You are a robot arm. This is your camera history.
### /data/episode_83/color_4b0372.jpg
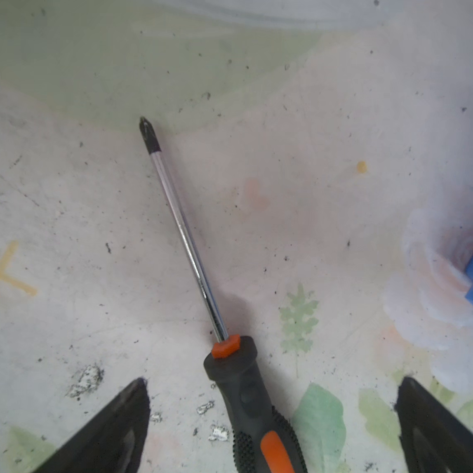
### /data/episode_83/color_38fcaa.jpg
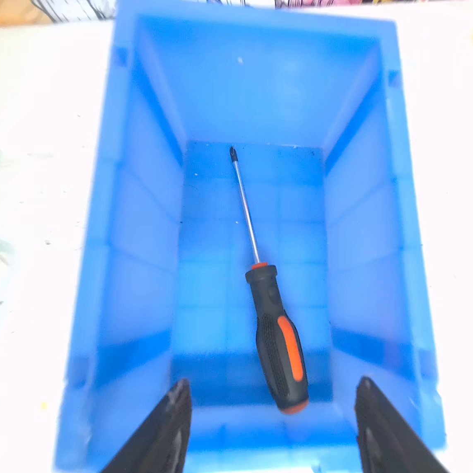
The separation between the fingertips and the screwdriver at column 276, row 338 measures 105 millimeters.
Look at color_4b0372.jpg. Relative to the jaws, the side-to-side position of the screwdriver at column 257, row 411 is 8 millimeters left.
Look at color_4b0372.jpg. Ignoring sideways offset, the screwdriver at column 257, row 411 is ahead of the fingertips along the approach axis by 20 millimeters.
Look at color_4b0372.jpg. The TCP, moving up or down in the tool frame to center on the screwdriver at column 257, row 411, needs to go 36 millimeters down.
